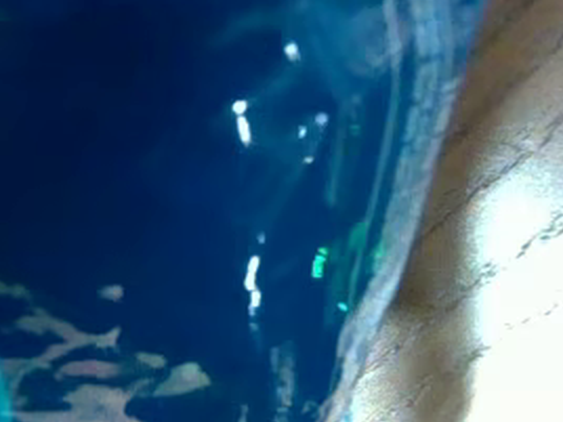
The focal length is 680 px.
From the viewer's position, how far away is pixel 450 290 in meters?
0.09

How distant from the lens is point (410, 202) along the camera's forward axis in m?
0.08

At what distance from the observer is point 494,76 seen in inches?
3.06

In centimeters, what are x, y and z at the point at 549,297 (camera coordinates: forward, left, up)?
(9.4, -3.2, -1.1)

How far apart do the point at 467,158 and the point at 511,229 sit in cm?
1.2

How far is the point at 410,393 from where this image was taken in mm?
100

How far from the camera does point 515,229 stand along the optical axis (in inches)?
3.45

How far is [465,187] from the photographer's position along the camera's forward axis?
0.08 m

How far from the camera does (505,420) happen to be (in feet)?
0.34

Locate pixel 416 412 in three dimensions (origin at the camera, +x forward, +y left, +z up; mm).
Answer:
(102, -19, -29)

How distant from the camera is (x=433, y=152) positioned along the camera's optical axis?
8.0cm

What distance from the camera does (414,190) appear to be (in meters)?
0.08

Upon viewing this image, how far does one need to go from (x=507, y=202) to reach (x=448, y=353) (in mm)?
23

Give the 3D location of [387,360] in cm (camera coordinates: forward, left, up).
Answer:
(9.6, -1.4, -2.0)
